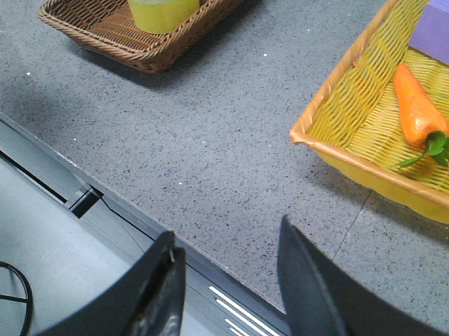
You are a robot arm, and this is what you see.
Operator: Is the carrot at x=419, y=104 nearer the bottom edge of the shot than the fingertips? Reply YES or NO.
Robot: NO
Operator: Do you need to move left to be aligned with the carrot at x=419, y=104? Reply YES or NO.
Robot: NO
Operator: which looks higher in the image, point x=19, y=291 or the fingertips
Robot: the fingertips
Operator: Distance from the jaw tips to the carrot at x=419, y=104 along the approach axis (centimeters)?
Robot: 25.3
